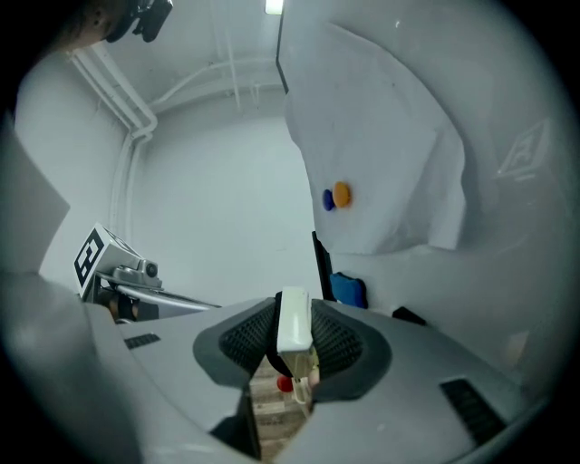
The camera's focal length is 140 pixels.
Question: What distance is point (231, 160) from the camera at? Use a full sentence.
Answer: The distance between the lens and point (231, 160) is 1.44 m.

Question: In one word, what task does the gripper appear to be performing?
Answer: Grasping

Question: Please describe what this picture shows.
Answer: A fisheye view shows a gripper holding a pale, block-like object near a white surface with small coloured round objects on it, in a room with white walls and pipes.

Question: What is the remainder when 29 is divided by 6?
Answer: The remainder is five.

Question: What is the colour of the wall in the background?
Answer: The wall in the background is white.

